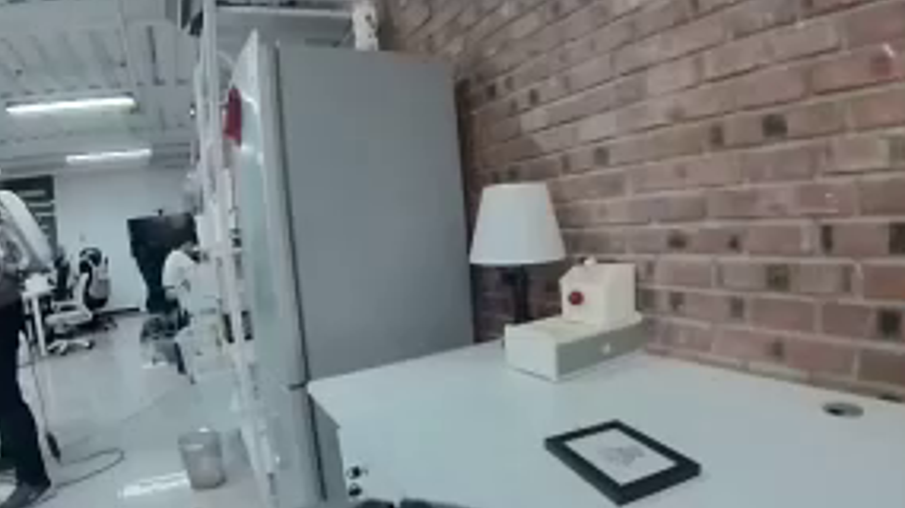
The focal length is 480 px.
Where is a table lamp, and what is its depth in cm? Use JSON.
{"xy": [516, 236], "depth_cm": 97.7}
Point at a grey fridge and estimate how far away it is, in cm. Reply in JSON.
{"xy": [347, 173], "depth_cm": 113.7}
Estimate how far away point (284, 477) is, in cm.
139.1
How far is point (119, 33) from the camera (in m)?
3.284
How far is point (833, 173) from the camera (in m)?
0.541
